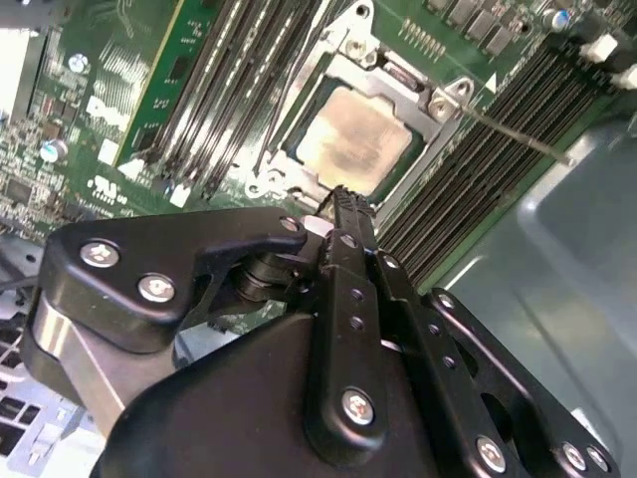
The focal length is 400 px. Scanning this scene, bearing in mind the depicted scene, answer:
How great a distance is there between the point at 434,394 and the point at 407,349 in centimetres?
1.6

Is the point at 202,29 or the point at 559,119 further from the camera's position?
the point at 559,119

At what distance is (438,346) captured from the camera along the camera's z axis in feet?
0.288

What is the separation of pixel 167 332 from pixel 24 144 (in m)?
0.178

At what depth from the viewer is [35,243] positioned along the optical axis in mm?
217

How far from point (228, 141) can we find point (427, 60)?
0.317ft

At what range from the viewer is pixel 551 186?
7.68 inches

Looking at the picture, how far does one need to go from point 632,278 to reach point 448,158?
89 millimetres

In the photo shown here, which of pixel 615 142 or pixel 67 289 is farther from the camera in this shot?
pixel 615 142

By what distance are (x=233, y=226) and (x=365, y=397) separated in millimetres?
53

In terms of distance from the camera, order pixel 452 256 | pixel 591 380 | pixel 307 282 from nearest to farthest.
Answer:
pixel 307 282 < pixel 591 380 < pixel 452 256

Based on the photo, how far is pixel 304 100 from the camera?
0.176 m

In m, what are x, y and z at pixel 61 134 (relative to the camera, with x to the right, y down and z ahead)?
(-0.122, -0.049, 0.186)

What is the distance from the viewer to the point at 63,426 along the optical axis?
21.4 centimetres

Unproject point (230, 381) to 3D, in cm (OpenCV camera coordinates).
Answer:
(-1.4, 2.3, 6.4)

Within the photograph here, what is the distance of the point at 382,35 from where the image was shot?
0.543ft

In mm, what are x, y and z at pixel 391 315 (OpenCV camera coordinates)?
(19, 20, 103)

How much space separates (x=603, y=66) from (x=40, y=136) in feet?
0.827

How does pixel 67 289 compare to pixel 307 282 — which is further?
pixel 307 282

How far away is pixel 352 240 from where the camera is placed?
0.126m

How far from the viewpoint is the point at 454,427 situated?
0.067 m

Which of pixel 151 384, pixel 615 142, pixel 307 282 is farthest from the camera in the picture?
pixel 615 142

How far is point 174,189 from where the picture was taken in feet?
0.602
